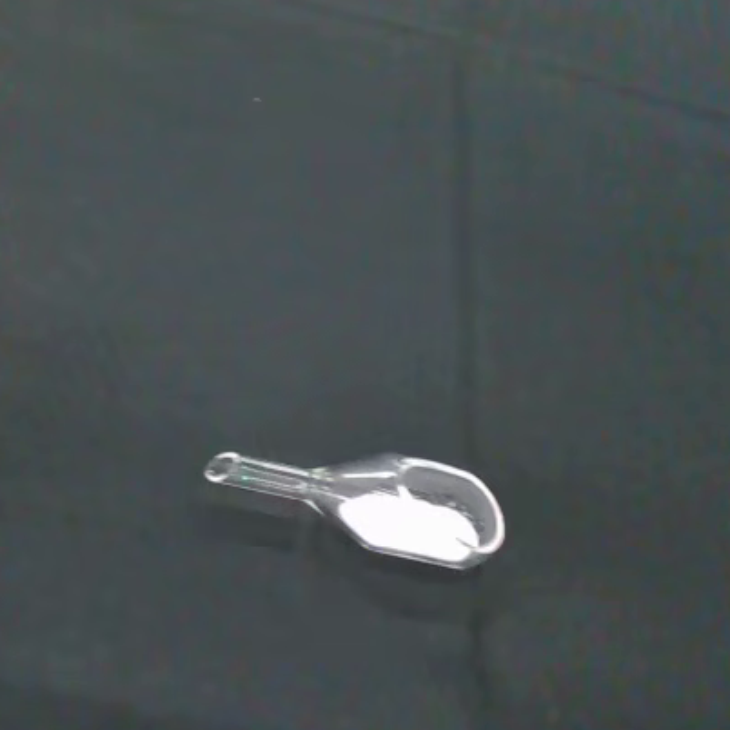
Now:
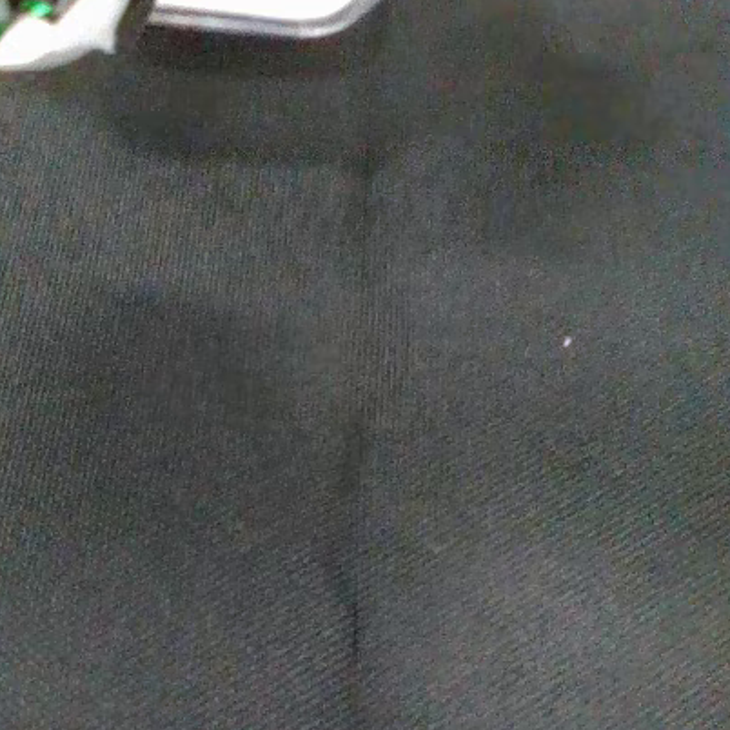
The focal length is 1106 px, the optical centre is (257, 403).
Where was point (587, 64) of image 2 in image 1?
[555, 584]
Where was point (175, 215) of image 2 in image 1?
[407, 643]
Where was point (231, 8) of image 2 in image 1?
[424, 554]
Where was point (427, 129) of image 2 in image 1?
[497, 611]
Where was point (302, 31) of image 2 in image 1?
[450, 564]
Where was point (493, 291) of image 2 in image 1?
[525, 686]
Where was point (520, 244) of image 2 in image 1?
[533, 666]
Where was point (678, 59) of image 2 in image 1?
[590, 584]
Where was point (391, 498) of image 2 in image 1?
out of view
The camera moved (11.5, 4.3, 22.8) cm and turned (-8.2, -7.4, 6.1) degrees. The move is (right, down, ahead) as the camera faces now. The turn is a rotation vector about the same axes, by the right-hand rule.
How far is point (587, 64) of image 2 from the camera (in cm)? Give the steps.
Match in image 1: (555, 584)
Lens distortion: small
Without the rotation = (555, 584) rotated by (8.2, 7.4, -6.1) degrees = (720, 387)
Parallax in y = 387 - 64 = 323 px
Pixels from centre = 387 - 403 = -16 px
Depth = (focal length × move down - pixels from centre × move ahead) / parallax = (1106 × 4.3 - (-16) × 22.8) / 323 = (4755.8 - (-364.8)) / 323 = 5120.6 / 323 = 15.9 cm
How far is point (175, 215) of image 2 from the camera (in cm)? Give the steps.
Match in image 1: (407, 643)
Lens distortion: small
Without the rotation = (407, 643) rotated by (8.2, 7.4, -6.1) degrees = (568, 461)
Parallax in x = 568 - 175 = 393 px
Pixels from centre = 568 - 257 = 311 px
Depth = (focal length × move right - pixels from centre × move ahead) / parallax = (1106 × 11.5 - 311 × 22.8) / 393 = (12719 - 7090.8) / 393 = 5628.2 / 393 = 14.3 cm
